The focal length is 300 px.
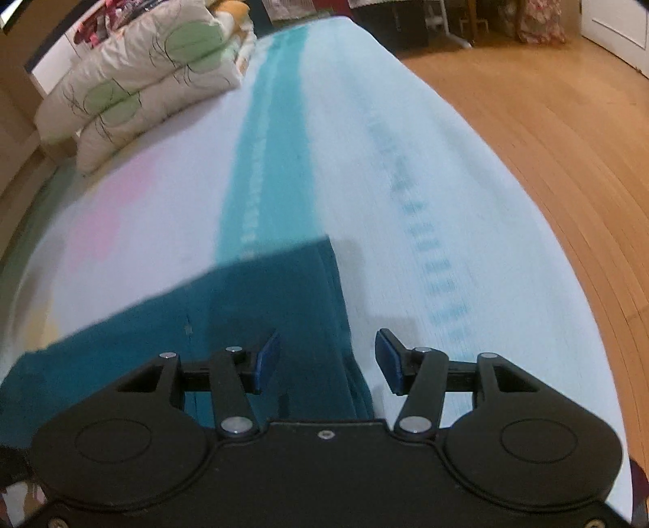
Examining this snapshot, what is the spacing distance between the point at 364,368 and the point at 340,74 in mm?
414

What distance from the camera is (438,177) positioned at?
0.797 feet

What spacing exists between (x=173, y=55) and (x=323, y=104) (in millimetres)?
354

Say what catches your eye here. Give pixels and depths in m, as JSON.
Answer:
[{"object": "pants", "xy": [284, 293], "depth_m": 0.235}, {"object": "bed sheet", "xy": [406, 183], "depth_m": 0.251}, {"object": "wooden floor", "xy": [548, 142], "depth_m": 0.677}]

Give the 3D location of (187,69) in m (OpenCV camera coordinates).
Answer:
(-0.278, -0.392, 0.453)

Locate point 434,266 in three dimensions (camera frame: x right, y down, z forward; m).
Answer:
(0.074, -0.002, 0.206)

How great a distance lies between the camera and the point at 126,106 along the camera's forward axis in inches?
18.55

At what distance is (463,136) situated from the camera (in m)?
0.262

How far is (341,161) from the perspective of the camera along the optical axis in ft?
0.952

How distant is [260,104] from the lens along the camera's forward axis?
420 millimetres

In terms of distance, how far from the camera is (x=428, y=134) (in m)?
0.274

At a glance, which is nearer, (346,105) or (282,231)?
(282,231)

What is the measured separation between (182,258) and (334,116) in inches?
9.48

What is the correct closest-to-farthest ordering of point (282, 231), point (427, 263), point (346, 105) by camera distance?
point (427, 263), point (282, 231), point (346, 105)

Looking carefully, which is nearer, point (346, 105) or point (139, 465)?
point (139, 465)

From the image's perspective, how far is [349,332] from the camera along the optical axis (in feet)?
0.670

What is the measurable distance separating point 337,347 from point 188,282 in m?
0.168

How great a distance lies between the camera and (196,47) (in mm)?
426
